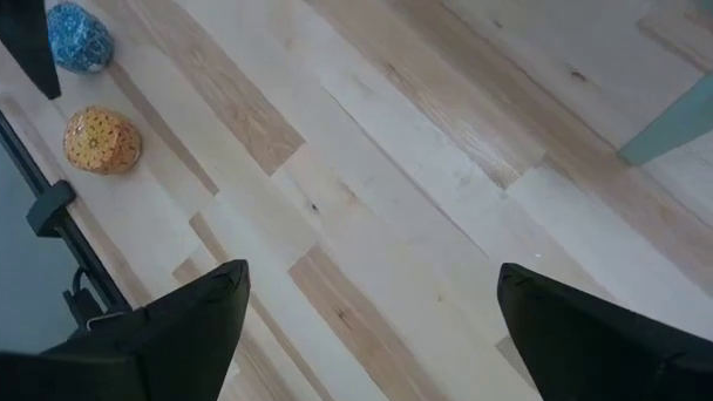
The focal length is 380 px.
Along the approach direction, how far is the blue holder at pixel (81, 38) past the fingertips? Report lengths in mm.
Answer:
About 311 mm.
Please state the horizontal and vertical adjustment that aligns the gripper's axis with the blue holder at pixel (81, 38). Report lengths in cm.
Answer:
Left by 26.5 cm and up by 8.7 cm.
